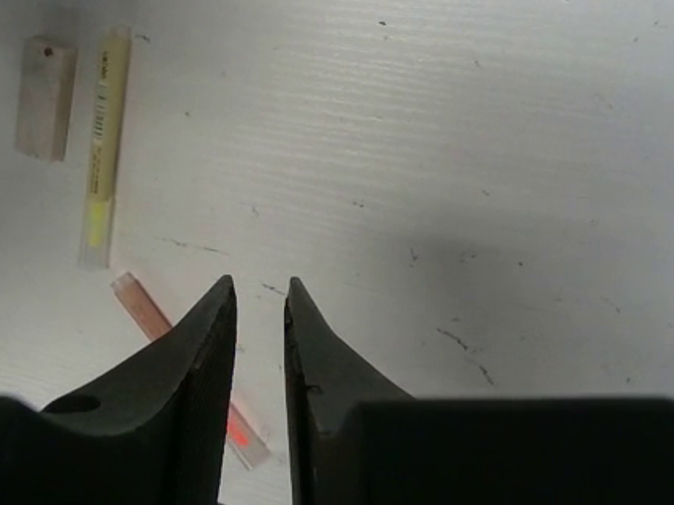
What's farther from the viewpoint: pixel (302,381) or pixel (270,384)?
Pixel (270,384)
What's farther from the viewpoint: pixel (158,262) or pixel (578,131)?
Pixel (158,262)
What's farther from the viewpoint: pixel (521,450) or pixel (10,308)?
Pixel (10,308)
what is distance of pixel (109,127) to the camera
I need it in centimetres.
26.2 centimetres
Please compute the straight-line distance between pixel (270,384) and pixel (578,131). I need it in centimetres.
18.0 centimetres
